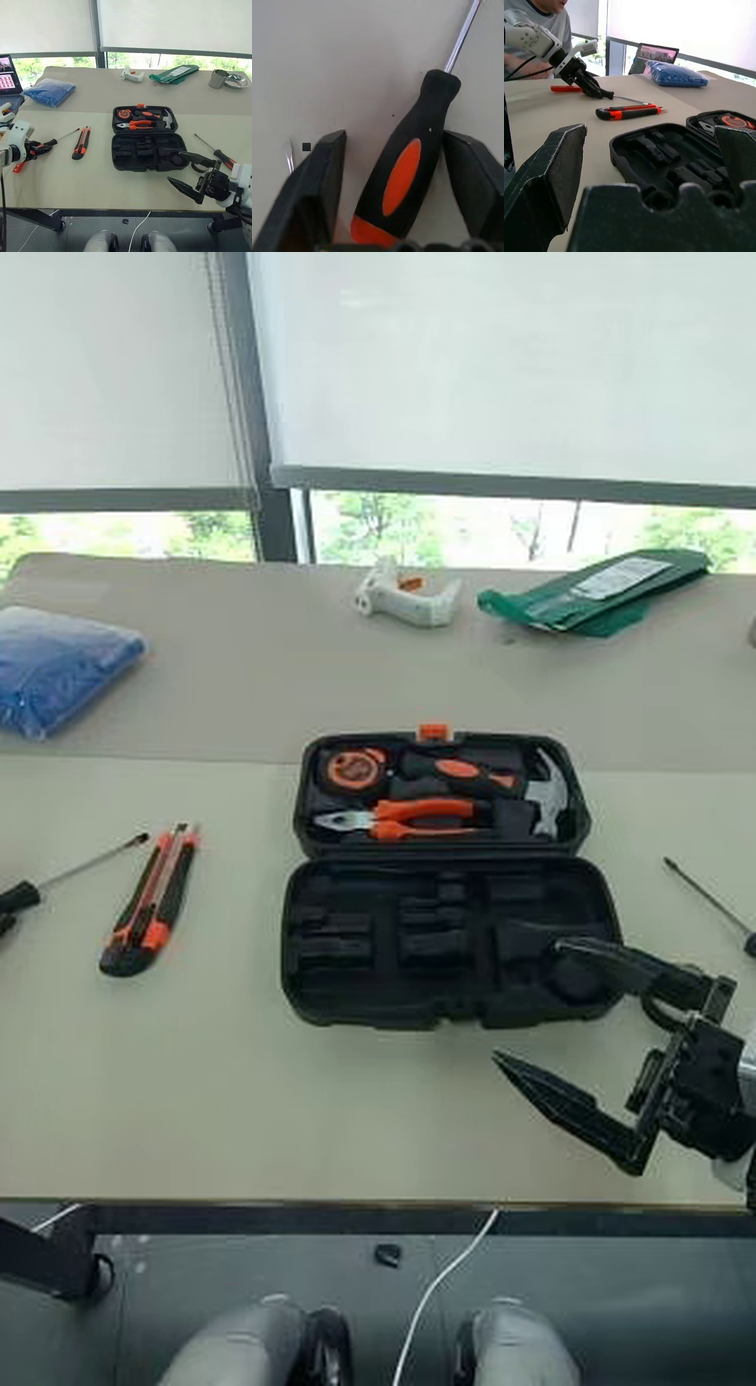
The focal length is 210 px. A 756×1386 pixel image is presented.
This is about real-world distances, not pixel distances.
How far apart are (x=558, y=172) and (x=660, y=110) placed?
1.299 ft

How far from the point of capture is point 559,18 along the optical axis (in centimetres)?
87.0

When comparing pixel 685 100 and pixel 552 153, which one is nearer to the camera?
pixel 552 153

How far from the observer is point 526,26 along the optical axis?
0.397 m

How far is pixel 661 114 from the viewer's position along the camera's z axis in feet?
1.445

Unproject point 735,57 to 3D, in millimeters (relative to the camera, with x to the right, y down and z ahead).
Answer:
(547, -355, 1050)

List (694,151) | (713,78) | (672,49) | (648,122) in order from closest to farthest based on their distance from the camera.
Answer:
(694,151)
(648,122)
(713,78)
(672,49)

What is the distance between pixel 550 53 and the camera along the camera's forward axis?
17.43 inches

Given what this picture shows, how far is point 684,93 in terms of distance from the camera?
1.935ft

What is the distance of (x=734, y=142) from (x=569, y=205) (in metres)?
0.067

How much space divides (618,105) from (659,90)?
0.577ft

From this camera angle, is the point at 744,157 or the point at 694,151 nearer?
the point at 744,157

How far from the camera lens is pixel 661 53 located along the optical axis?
105.1cm

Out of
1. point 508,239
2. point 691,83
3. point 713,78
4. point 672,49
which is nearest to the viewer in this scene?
point 508,239

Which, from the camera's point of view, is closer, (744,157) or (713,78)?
(744,157)

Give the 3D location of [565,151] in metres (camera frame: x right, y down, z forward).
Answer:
(-0.022, 0.009, 0.073)

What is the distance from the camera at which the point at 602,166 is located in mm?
272

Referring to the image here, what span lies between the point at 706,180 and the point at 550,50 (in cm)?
39.5

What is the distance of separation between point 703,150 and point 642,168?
0.093 meters

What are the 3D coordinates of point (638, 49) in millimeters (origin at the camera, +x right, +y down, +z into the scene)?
(51, -445, 1199)

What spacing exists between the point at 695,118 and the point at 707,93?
276 millimetres

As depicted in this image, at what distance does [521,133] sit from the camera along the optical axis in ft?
1.089

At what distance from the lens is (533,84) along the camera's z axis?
54.7cm
